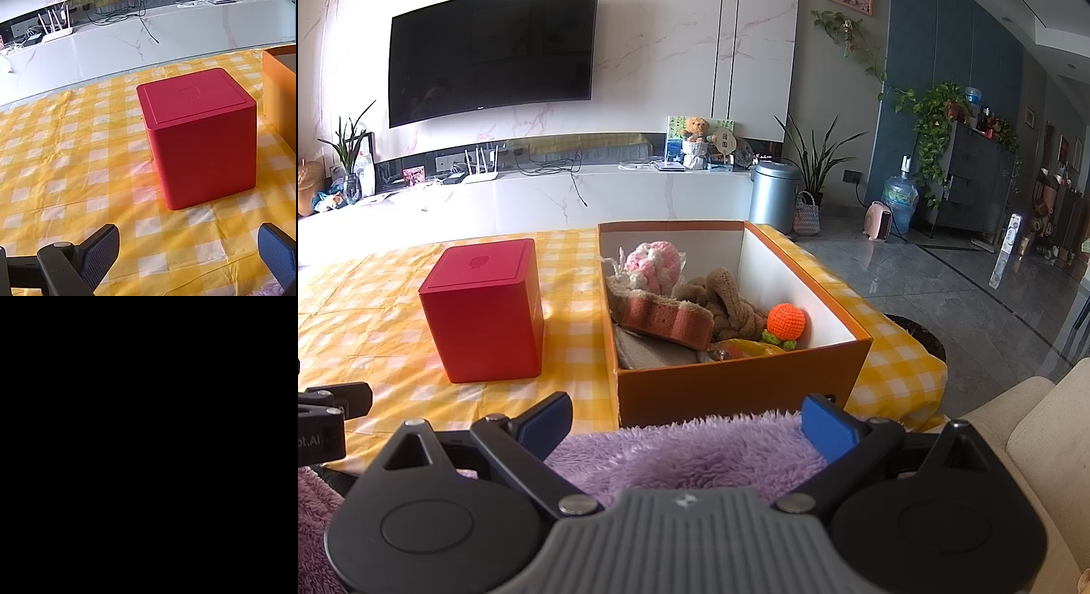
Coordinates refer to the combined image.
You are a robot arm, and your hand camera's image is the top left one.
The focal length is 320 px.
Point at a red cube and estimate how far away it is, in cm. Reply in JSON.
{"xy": [199, 133], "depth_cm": 32.7}
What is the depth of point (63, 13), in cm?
175.4
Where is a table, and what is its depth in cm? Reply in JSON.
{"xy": [38, 176], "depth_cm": 46.8}
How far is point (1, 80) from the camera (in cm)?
169.3
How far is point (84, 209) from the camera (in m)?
0.40
